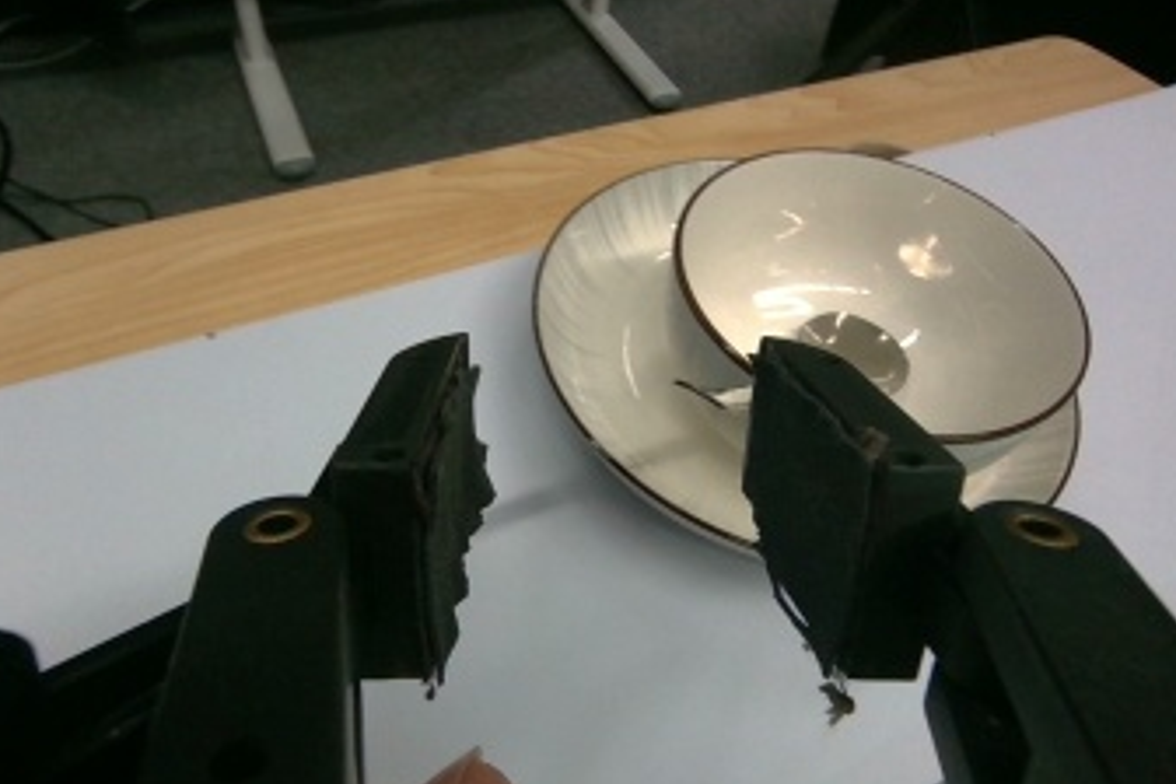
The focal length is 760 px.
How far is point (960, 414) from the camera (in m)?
0.216
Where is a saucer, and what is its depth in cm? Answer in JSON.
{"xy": [621, 337], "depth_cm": 27.6}
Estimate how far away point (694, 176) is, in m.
0.305
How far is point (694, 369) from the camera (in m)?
0.213
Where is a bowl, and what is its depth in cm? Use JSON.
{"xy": [845, 253], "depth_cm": 25.2}
